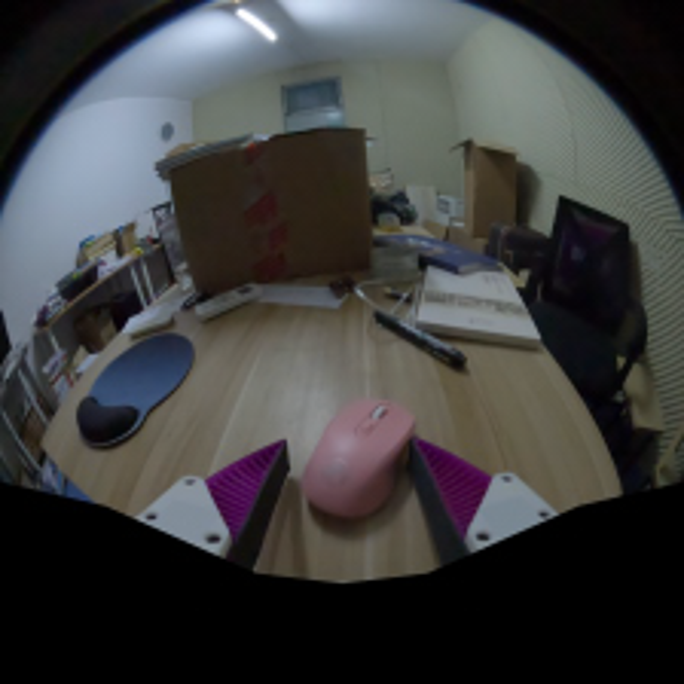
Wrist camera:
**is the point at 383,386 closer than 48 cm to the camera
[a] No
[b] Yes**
[b]

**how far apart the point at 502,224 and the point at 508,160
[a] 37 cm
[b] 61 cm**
[b]

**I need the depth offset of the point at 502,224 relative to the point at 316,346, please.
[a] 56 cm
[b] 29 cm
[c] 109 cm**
[c]

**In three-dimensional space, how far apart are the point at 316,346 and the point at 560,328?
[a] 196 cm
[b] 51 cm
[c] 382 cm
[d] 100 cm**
[d]

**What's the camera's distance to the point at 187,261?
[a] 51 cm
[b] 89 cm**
[a]

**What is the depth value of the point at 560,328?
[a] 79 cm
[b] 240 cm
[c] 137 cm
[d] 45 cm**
[a]

